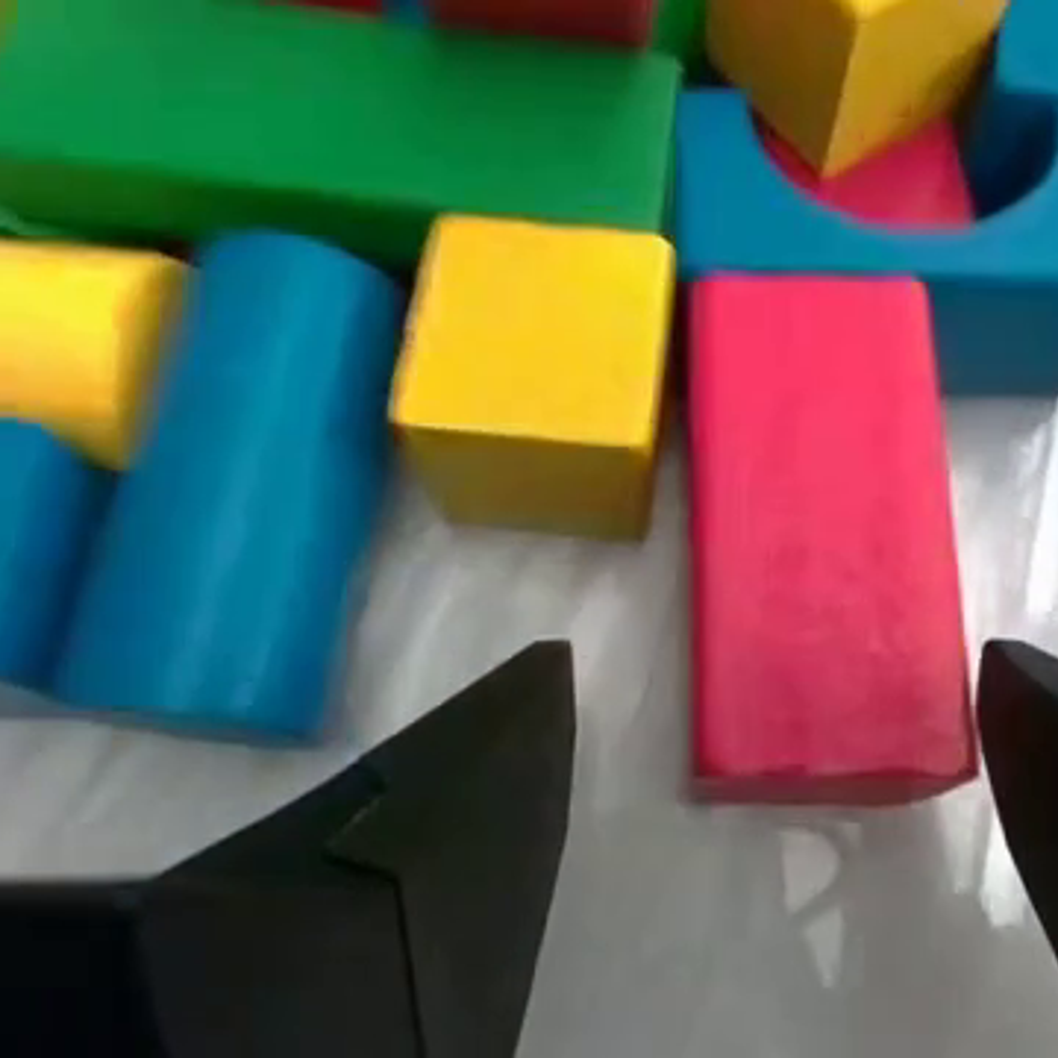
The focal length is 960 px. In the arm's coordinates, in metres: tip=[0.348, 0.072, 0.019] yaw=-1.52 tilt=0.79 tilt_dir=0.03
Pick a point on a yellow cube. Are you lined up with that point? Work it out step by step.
Yellow cube: at (536, 371)
Going straight down, the gripper lands at: (768, 691)
Offset right in the picture ≈ -0.026 m
Offset up in the picture ≈ 0.033 m
Picture right, in the arm's axes = (cos(yaw), sin(yaw)) = (cos(-1.52), sin(-1.52)) = (0.051, -0.999)
Picture up, in the arm's axes = (-sin(yaw), cos(yaw)) = (0.999, 0.051)
Move = offset right × picture right + offset up × picture up = -0.026 × (0.051, -0.999) + 0.033 × (0.999, 0.051) = (0.032, 0.028) m
New position = tip + move = (0.348, 0.072) + (0.032, 0.028) = (0.380, 0.100) m
Distance to move = √(0.032² + 0.028²) = 0.043 m
Lined up (within 0.02 m)? 0.043 ≥ 0.02, so no
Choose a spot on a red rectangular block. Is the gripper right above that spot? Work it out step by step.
Red rectangular block: at (824, 530)
Going straight down, the gripper lands at: (768, 691)
Offset right in the picture ≈ 0.006 m
Offset up in the picture ≈ 0.015 m
Picture right, in the arm's axes = (cos(yaw), sin(yaw)) = (cos(-1.52), sin(-1.52)) = (0.051, -0.999)
Picture up, in the arm's axes = (-sin(yaw), cos(yaw)) = (0.999, 0.051)
Move = offset right × picture right + offset up × picture up = 0.006 × (0.051, -0.999) + 0.015 × (0.999, 0.051) = (0.015, -0.005) m
New position = tip + move = (0.348, 0.072) + (0.015, -0.005) = (0.363, 0.067) m
Distance to move = √(0.015² + (-0.005)²) = 0.016 m
Lined up (within 0.02 m)? 0.016 < 0.02, so yes
